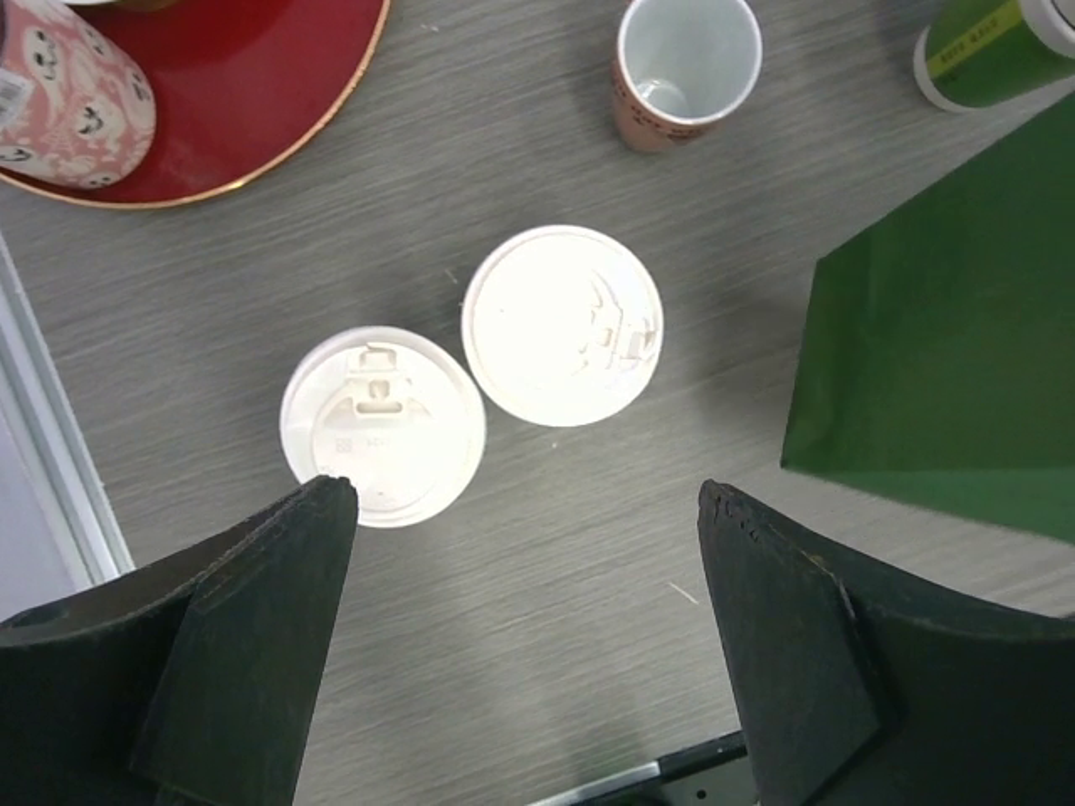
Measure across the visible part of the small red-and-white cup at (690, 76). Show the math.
True size: about 6.8 cm
Edges: (613, 76), (758, 76)
Size in pixels = 758 - 613 = 145 px
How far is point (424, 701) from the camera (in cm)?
41.6
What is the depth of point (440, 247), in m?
0.394
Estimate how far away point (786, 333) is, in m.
0.406
